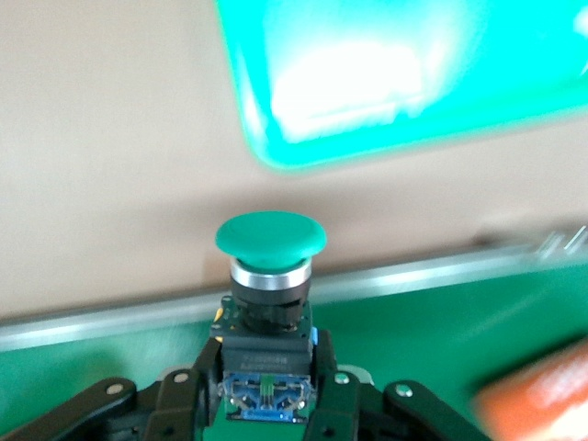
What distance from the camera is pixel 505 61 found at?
23.2cm

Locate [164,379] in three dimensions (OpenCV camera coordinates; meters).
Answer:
(-0.043, 0.052, 0.116)

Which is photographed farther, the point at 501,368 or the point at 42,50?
the point at 42,50

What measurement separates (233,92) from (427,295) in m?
0.18

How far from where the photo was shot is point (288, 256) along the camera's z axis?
124mm

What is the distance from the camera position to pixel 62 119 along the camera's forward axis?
24.9cm

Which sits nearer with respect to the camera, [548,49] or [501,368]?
[501,368]

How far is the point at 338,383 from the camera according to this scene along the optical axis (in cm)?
11.3

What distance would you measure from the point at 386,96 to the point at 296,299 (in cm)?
17.0

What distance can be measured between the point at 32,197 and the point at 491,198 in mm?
333

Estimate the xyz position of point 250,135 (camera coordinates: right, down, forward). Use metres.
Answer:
(-0.029, -0.055, 0.228)

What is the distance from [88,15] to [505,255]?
0.31 metres

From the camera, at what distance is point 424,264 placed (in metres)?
0.22

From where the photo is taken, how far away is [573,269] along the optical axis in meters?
0.19

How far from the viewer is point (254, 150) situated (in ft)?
0.75

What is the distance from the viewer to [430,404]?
102mm

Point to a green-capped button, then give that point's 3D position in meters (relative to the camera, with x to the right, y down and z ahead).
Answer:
(270, 240), at (-0.009, 0.007, 0.130)
